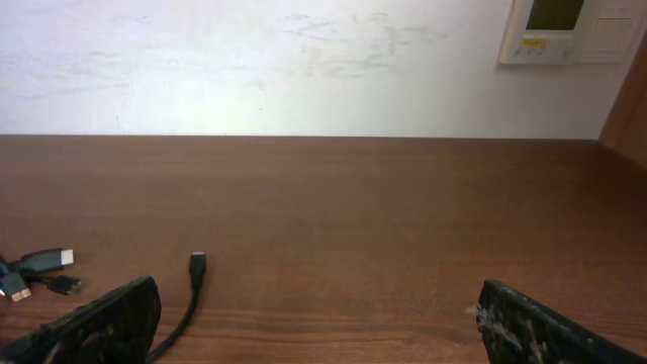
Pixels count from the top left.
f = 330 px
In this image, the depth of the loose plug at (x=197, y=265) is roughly 32.6 cm.
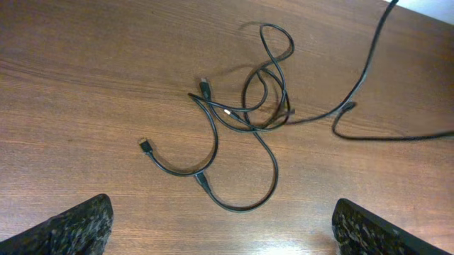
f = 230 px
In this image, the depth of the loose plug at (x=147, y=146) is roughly 39.6 cm.
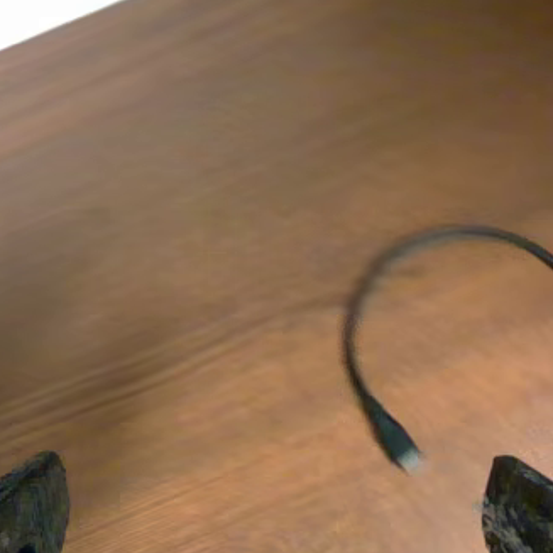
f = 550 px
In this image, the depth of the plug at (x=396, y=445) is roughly 32.0 cm.
